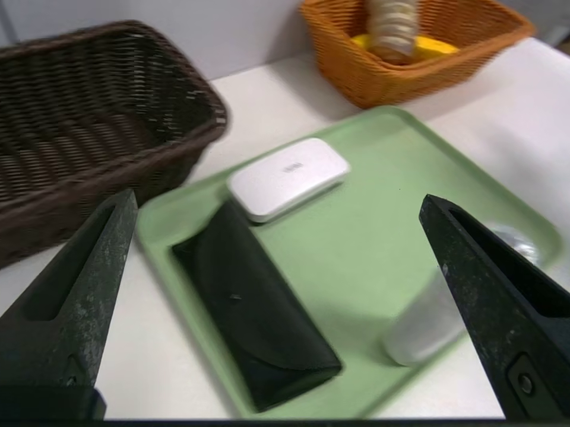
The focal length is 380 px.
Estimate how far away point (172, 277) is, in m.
0.340
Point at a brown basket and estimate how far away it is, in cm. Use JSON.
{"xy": [38, 125], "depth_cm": 41.0}
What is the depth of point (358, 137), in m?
0.482
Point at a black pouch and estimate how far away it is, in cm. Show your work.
Location: (284, 354)
Opposite edges: (199, 232), (303, 392)
Size in the image = sqrt((303 - 199)^2 + (392 - 232)^2) = 191 px
True size: about 15.4 cm
Distance from the camera = focal length * true size / size in the image = 380 * 15.4 / 191 = 30.6 cm
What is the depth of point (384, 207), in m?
0.416
